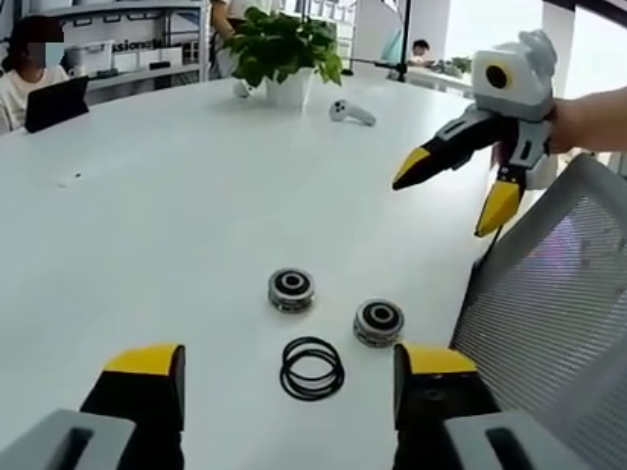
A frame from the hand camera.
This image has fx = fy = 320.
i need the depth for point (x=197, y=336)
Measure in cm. 24.5 centimeters.
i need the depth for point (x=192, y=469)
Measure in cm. 15.5 centimeters.
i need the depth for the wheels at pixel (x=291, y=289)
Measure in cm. 27.8 centimeters.
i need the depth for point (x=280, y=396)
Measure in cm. 21.3 centimeters.
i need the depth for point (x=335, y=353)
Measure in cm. 24.8 centimeters.
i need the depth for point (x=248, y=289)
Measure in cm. 29.8 centimeters.
